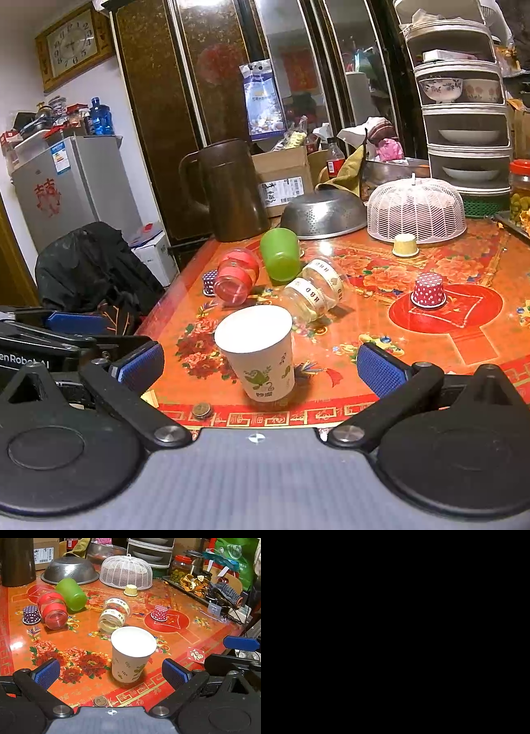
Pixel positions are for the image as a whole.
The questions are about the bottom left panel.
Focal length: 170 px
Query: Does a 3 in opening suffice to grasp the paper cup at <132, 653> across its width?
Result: yep
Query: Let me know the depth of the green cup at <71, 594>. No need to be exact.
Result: around 16 in
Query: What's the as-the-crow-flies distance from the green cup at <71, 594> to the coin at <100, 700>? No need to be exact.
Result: around 11 in
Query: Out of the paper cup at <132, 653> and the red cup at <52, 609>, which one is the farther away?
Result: the red cup
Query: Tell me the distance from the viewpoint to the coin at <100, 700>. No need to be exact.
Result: around 9 in
